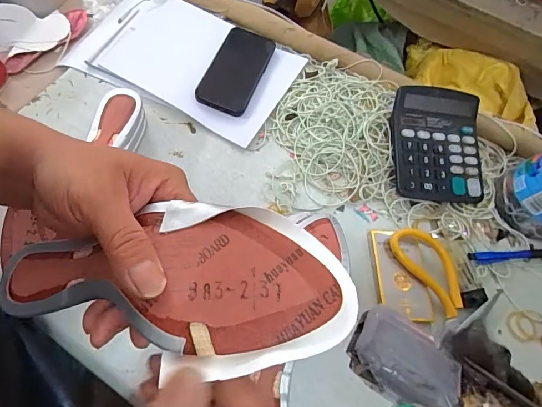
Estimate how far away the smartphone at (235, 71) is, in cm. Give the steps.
Edges: (253, 33), (215, 109)
Real span across the line of sight ≈ 12.7 cm
Span in pixels = √((253 − 215)² + (109 − 33)²) = 85 px
Focal length ≈ 390 px
Depth = focal length × real span ÷ span in pixels = 390 × 12.7 ÷ 85 = 58.3 cm
